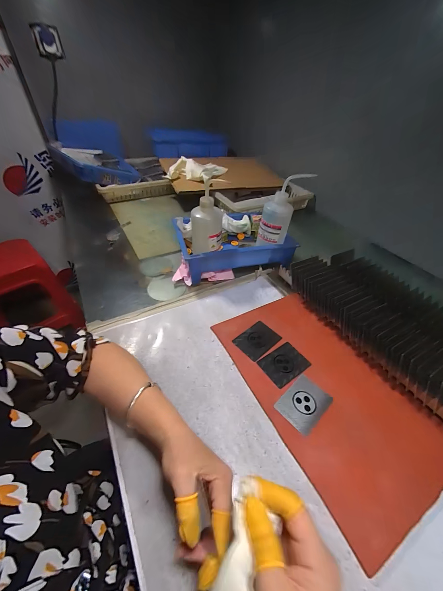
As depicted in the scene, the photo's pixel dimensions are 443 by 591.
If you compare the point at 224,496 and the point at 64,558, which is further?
the point at 224,496

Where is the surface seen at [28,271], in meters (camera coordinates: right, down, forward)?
(-0.925, -0.117, 1.120)

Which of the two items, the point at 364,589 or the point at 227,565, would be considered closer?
the point at 227,565

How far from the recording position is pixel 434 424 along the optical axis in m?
0.37

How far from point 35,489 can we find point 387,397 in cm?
48.1

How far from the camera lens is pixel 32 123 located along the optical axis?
1133 mm

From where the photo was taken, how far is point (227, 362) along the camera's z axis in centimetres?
44.1

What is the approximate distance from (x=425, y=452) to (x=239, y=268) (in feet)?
1.62

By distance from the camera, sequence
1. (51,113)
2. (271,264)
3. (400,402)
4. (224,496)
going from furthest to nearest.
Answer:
(51,113) > (271,264) > (400,402) > (224,496)

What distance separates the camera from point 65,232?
1471mm

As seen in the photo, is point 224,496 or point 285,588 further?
point 224,496

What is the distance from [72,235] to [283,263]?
4.668 ft

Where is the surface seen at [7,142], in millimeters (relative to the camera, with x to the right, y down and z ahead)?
(-1050, -749, 1149)

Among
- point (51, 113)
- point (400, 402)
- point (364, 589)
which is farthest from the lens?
point (51, 113)

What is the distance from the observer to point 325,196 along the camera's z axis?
1063 mm

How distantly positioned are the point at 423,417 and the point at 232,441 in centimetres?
31.4

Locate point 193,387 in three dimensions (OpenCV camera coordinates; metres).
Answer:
(-0.047, 0.157, 0.402)

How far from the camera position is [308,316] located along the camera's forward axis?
0.53 meters

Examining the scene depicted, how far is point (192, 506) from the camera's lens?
0.670ft

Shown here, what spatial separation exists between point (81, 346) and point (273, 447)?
12.07 inches

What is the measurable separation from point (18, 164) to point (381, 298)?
1.70m

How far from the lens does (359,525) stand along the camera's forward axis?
0.926ft

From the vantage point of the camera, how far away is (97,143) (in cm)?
135.8
